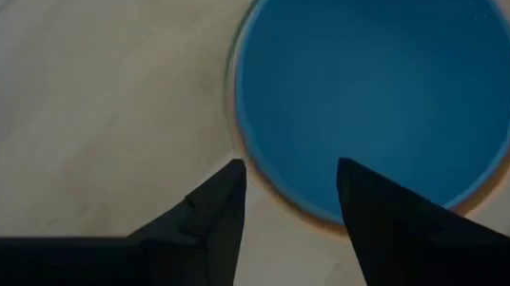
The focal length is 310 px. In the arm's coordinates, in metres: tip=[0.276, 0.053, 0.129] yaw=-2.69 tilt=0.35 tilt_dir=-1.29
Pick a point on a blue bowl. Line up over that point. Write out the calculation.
Blue bowl: at (381, 72)
Where the gripper would land: (268, 140)
Gap right in the picture ≈ 0.080 m
Gap up in the picture ≈ 0.051 m
Picture right, in the arm's axes = (cos(yaw), sin(yaw)) = (cos(-2.69), sin(-2.69)) = (-0.900, -0.436)
Picture up, in the arm's axes = (-sin(yaw), cos(yaw)) = (0.436, -0.900)
Move = gap right · picture right + gap up · picture up = 0.080 · (-0.900, -0.436) + 0.051 · (0.436, -0.900) = (-0.050, -0.081) m
Goal = tip + move = (0.276, 0.053) + (-0.050, -0.081) = (0.226, -0.028) m
Length of the move = √((-0.050)² + (-0.081)²) = 0.095 m
Already lined up (within 0.02 m)? 0.095 ≥ 0.02, so no
